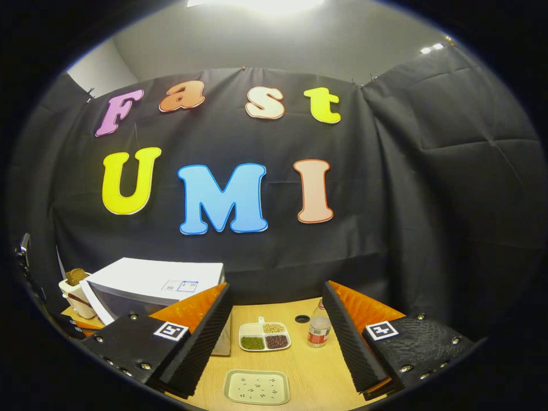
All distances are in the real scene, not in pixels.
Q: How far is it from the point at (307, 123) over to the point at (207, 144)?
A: about 43.6 cm
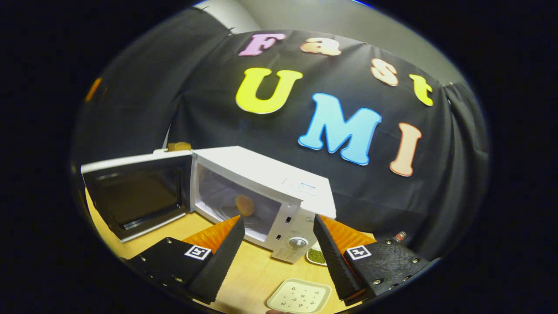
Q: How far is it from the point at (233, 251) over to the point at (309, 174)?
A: about 42.1 cm
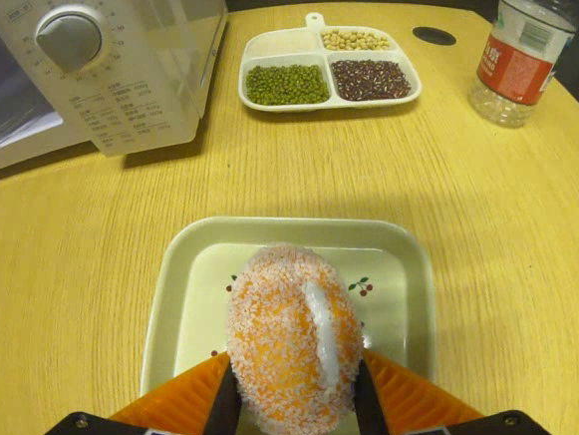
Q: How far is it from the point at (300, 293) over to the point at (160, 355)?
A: about 9.9 cm
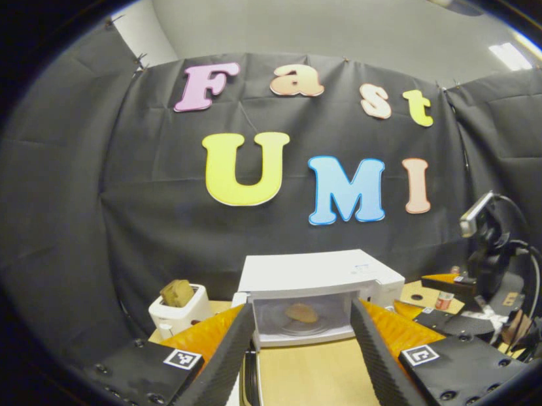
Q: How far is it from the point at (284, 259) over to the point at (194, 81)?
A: about 99.8 cm
